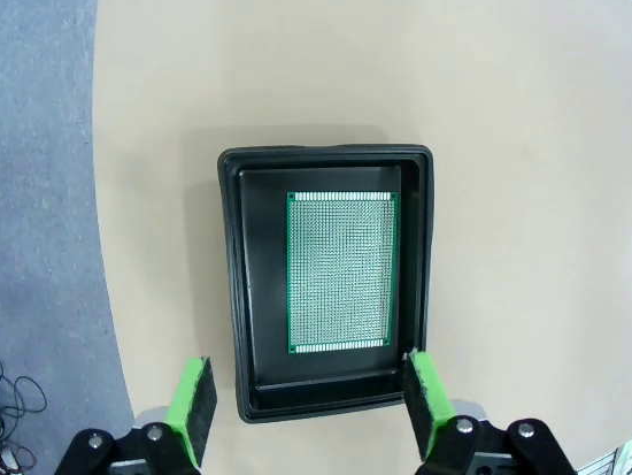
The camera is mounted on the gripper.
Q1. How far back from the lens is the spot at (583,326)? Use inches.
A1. The distance from the camera to the spot at (583,326) is 14.3 in.

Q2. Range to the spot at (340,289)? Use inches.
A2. In this image, the depth of the spot at (340,289) is roughly 11.8 in.

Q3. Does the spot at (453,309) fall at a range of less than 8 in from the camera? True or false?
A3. False.

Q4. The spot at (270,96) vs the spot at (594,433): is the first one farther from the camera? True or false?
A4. False.

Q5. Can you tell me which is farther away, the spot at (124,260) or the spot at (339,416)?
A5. When the spot at (124,260) and the spot at (339,416) are compared by camera distance, the farther is the spot at (339,416).

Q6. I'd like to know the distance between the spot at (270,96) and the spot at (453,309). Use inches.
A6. distance from the spot at (270,96) to the spot at (453,309) is roughly 8.6 in

